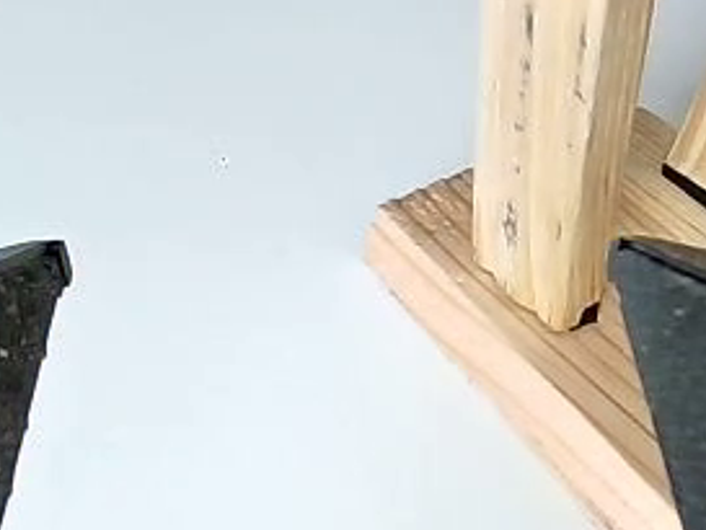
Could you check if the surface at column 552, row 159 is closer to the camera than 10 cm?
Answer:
no
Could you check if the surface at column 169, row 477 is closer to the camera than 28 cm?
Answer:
yes
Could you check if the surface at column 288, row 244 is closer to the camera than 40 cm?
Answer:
yes
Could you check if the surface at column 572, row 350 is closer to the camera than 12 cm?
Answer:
no
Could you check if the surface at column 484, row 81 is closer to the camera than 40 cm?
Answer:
yes
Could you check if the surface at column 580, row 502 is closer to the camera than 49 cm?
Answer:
yes
